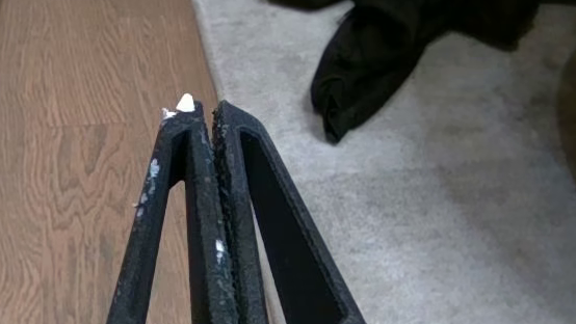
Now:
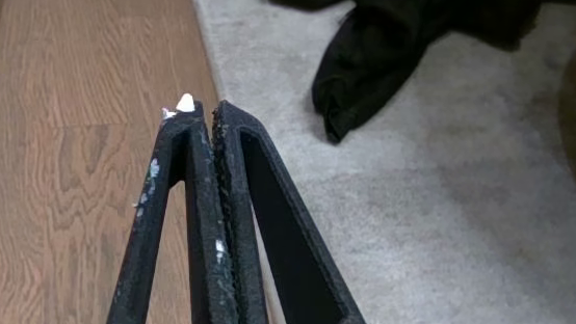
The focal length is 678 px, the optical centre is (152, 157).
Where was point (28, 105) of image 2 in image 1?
[27, 105]
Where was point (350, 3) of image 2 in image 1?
[349, 3]
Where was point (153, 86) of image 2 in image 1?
[152, 86]
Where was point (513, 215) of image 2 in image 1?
[511, 215]
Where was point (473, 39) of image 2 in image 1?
[471, 40]
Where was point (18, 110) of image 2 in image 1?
[16, 110]
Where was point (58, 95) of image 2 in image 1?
[57, 94]
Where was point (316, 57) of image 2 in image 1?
[315, 57]
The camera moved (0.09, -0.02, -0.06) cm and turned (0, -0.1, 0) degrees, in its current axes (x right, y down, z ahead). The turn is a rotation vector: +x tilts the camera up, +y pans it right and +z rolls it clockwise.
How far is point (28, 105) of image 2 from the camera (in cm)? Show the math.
Match in image 1: (27, 105)
Lens distortion: small
Without the rotation = (27, 105) rotated by (0, 0.1, 0) degrees = (28, 105)
Parallax in x = 28 − 28 = 0 px, too small to triangulate
Depth by eye ≈ 109.2 cm
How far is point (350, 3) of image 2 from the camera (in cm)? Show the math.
Match in image 1: (349, 3)
Lens distortion: small
Without the rotation = (349, 3) rotated by (0, 0.1, 0) degrees = (350, 3)
Parallax in x = 350 − 350 = 0 px, too small to triangulate
Depth by eye ≈ 124.5 cm
